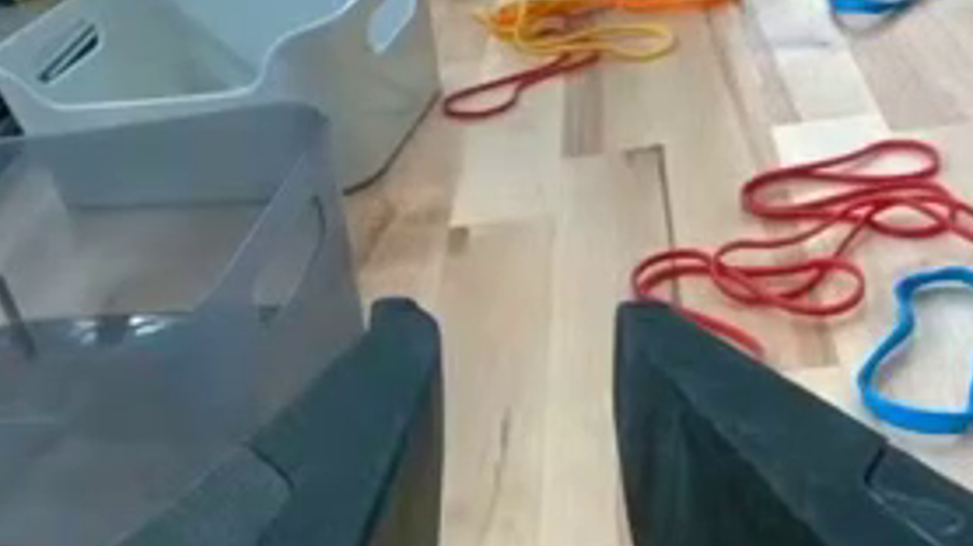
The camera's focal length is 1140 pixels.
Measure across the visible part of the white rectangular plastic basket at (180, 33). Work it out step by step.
Physical size ≈ 20.4 cm
Edge pixels: (7, 104), (433, 47)
Size in pixels = √((433 − 7)² + (104 − 47)²) = 430 px
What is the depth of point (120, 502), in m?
0.316
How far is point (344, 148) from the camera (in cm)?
49.8
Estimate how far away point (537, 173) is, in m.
0.481
